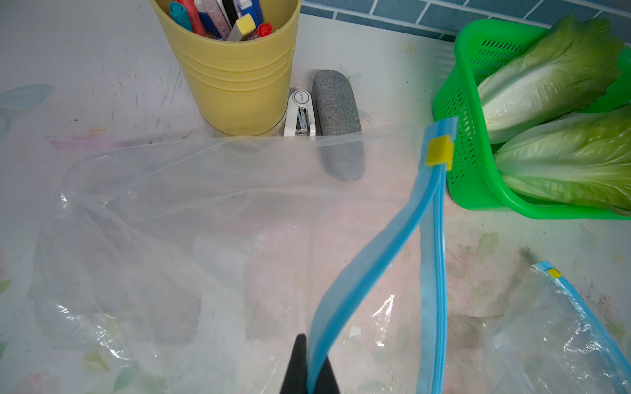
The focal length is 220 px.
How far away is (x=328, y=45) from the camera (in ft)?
1.22

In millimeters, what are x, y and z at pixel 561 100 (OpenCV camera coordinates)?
(315, -129, 276)

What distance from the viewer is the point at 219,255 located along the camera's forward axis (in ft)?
0.87

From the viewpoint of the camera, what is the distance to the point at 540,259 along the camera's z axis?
1.122 ft

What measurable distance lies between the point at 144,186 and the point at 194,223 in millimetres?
75

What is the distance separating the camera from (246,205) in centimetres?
28.5

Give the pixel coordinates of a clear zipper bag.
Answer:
(205,211)

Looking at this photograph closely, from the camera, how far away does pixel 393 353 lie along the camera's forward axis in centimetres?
27.5

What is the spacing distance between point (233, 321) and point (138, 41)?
0.38 meters

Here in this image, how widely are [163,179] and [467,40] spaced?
421 millimetres

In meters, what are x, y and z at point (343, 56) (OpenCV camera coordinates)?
(0.060, -0.244, 0.372)

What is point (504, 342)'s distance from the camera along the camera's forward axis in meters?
0.30

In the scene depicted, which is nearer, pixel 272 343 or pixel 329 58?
pixel 272 343

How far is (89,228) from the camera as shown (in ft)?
0.82

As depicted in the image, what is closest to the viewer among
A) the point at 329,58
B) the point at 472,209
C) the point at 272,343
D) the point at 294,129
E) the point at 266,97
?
the point at 266,97

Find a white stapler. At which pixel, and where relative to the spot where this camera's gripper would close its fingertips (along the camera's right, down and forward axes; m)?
(300, 116), offset (-0.012, -0.172, 0.209)

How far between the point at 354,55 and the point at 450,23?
20.2cm

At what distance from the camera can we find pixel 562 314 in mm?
315

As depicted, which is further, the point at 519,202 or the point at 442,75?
the point at 442,75
